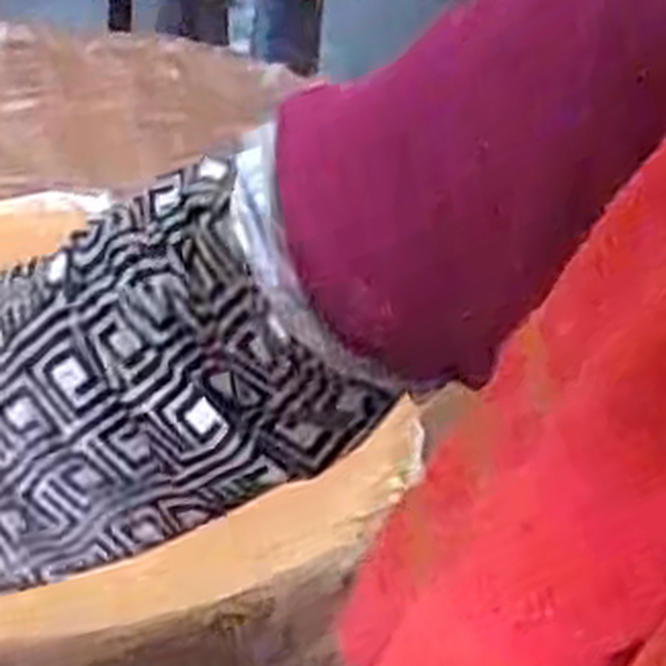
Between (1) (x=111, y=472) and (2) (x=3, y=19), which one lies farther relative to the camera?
(2) (x=3, y=19)

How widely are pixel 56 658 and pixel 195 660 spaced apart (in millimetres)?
76

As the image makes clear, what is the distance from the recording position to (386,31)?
161.6 centimetres

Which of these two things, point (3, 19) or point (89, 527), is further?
point (3, 19)

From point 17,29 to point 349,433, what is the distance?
0.887 m

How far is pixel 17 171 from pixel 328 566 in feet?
2.269

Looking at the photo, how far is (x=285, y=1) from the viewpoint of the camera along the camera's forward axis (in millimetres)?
1508

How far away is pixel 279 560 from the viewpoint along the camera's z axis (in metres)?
0.694

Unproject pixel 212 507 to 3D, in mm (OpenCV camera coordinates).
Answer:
(-43, 62, 465)

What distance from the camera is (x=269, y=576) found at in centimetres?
68.9

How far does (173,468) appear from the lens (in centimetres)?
45.2

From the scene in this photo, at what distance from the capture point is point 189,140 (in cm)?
132.1

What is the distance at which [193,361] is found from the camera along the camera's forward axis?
43.3 centimetres

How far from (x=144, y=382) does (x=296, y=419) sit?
0.053 meters

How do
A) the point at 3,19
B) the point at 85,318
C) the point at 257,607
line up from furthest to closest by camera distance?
the point at 3,19 → the point at 257,607 → the point at 85,318

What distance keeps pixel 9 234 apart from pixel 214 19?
38.1 centimetres

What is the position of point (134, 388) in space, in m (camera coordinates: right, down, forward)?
(-0.067, 0.018, 0.436)

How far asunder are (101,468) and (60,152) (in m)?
0.863

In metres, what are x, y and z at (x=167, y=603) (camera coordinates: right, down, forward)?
(-0.084, 0.136, 0.665)

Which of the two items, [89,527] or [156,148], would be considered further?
[156,148]

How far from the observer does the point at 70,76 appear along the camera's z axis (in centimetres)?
124.8

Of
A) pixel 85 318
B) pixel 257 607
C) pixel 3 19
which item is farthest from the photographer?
pixel 3 19

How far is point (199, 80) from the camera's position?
49.81 inches
